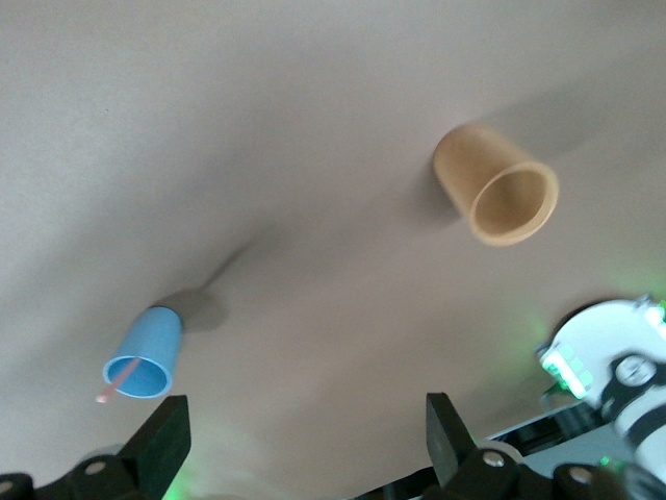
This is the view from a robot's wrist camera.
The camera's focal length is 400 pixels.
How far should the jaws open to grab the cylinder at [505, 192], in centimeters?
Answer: 9 cm
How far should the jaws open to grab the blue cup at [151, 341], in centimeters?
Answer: 8 cm
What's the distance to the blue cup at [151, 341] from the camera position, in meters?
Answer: 0.50 m
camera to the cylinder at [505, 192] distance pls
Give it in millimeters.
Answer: 430 mm
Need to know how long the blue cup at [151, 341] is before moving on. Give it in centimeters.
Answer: 12 cm
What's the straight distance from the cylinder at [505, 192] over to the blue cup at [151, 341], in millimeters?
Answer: 453 mm
